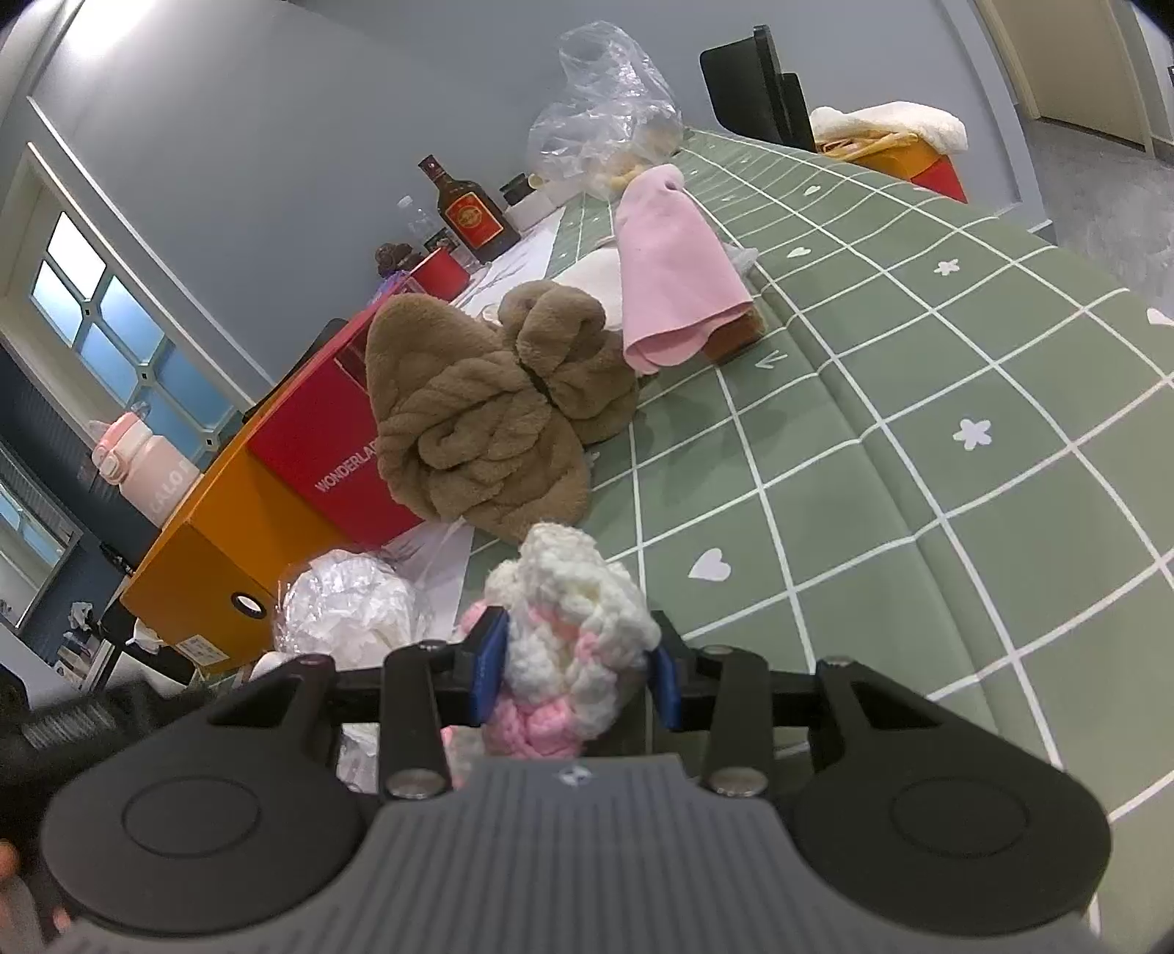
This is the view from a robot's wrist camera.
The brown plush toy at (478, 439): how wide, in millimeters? ~121 mm
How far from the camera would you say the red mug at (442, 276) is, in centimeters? ~89.9 cm
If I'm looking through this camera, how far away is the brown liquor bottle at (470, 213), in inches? ~36.4 in
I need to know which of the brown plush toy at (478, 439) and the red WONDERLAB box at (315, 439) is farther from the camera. The red WONDERLAB box
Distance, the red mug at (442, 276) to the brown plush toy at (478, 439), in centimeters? ~78.4 cm
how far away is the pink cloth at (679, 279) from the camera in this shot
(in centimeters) ~19.4 cm
